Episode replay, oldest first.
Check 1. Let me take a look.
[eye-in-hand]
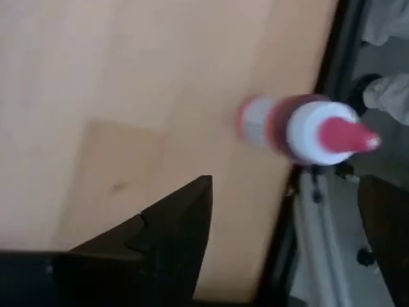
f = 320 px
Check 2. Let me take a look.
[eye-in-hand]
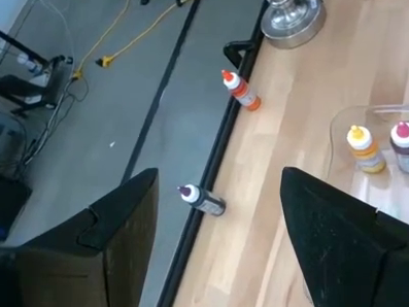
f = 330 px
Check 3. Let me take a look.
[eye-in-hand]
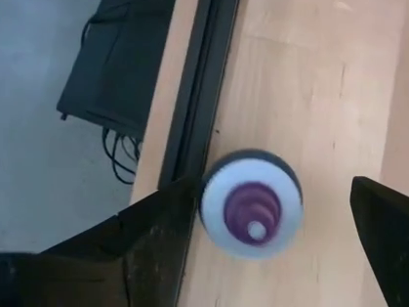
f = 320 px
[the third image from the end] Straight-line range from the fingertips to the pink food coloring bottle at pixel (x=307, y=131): 0.040 m.
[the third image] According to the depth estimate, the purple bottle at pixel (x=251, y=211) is 0.079 m from the camera.
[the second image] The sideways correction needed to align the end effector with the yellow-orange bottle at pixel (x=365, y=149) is 0.213 m right.
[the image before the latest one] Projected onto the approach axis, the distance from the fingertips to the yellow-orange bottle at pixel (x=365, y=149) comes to 0.297 m.
